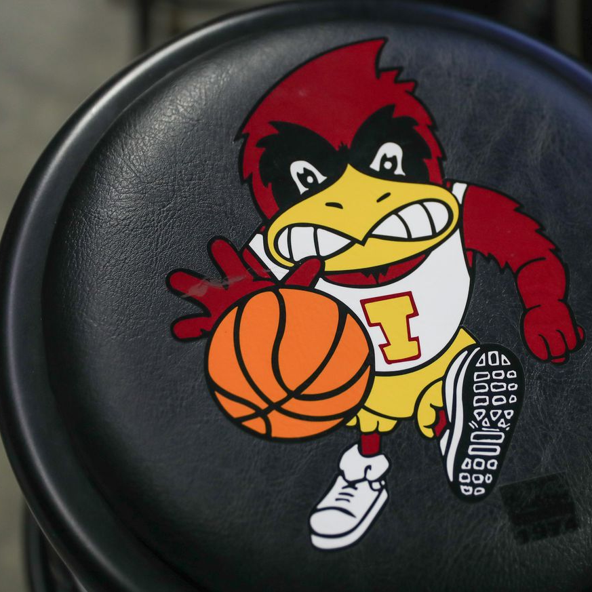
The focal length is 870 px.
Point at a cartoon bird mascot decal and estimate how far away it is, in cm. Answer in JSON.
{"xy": [369, 288], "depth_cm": 40.4}
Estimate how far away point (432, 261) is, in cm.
41.3
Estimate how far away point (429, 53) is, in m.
0.447
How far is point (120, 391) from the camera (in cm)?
37.6
